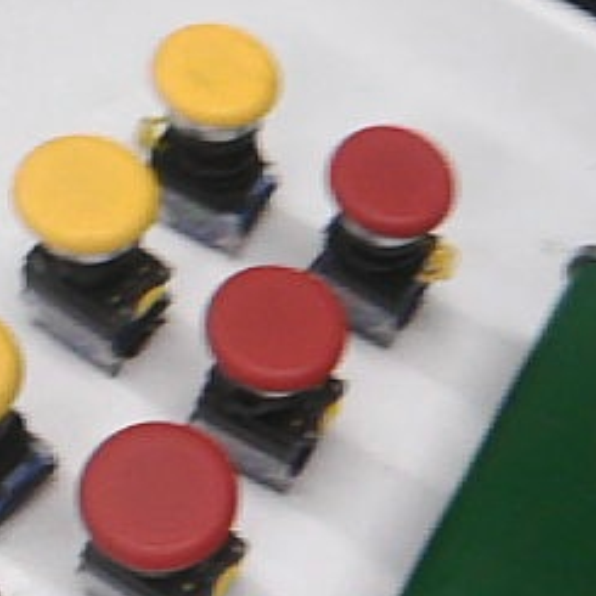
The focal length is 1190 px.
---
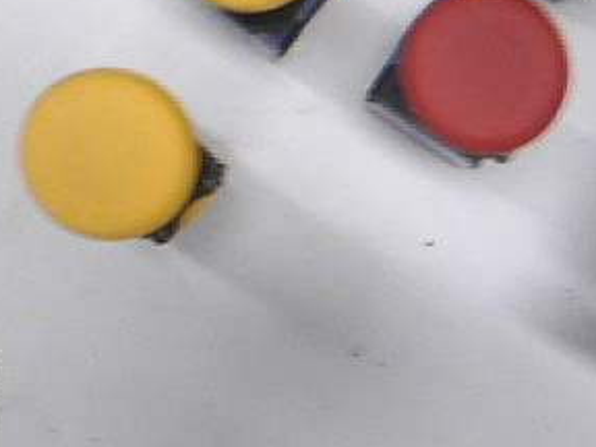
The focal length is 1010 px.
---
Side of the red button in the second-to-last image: left.
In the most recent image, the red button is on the right.
